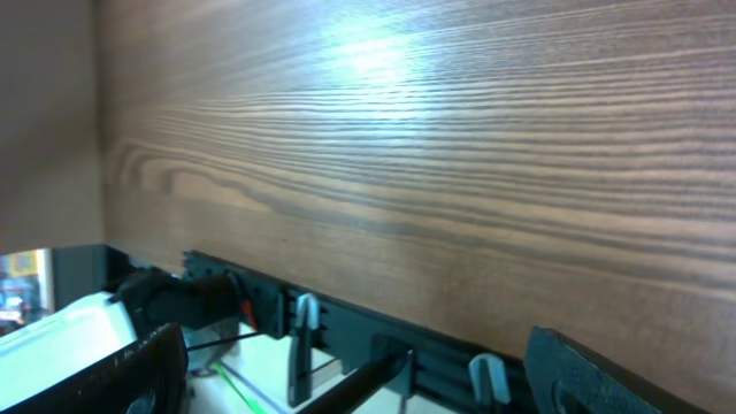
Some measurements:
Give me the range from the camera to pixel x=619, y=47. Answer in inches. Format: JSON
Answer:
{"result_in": 9.7}
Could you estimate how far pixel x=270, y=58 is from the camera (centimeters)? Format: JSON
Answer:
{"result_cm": 45.4}
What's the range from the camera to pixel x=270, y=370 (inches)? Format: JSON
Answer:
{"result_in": 19.8}
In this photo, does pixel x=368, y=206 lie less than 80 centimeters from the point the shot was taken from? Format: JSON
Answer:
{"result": true}
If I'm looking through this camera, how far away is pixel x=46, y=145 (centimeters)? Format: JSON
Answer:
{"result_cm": 75.5}
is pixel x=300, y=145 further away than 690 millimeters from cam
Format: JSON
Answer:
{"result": false}
